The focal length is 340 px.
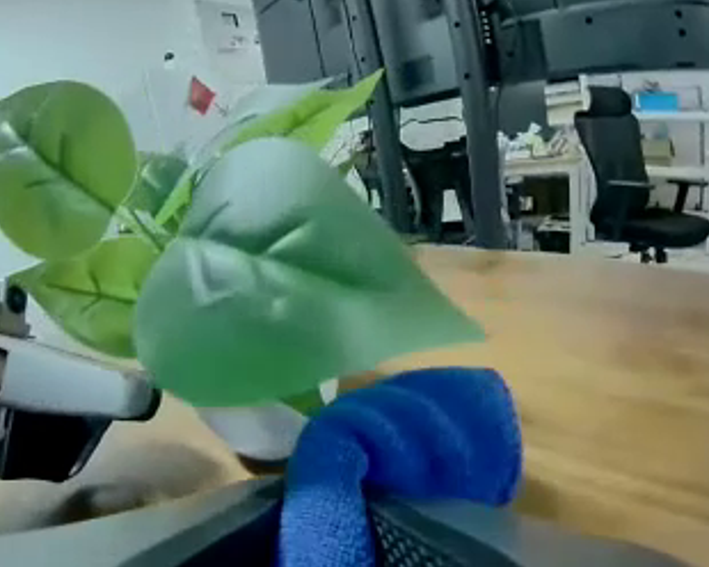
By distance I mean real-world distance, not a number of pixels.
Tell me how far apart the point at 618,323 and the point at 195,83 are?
176.8 centimetres

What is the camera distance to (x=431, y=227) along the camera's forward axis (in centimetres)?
173.9

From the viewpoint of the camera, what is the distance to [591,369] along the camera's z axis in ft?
0.66

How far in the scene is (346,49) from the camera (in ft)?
2.59

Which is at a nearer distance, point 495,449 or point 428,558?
point 428,558

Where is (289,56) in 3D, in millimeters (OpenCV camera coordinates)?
(-187, -687, 939)

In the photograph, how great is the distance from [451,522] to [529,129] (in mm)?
2715

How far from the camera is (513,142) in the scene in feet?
7.14

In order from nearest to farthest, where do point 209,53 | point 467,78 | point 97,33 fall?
point 467,78, point 97,33, point 209,53

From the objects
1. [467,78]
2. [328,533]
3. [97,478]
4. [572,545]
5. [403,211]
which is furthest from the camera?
[403,211]

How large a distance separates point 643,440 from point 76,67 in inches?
90.49

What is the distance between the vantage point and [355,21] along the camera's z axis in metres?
0.62

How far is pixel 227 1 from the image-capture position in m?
1.83

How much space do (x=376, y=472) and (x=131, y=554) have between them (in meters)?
0.07

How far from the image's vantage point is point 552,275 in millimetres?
353

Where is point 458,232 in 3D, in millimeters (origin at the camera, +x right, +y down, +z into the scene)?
(510, -256, 1670)

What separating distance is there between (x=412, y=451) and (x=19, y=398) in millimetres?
177

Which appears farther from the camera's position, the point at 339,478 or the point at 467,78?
the point at 467,78

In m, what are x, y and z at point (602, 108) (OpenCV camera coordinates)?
(1.293, -0.929, 1.519)

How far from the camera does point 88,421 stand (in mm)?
151

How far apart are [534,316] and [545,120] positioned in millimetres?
2501

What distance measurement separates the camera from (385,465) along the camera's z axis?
9.8cm

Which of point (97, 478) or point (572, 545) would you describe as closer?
point (572, 545)
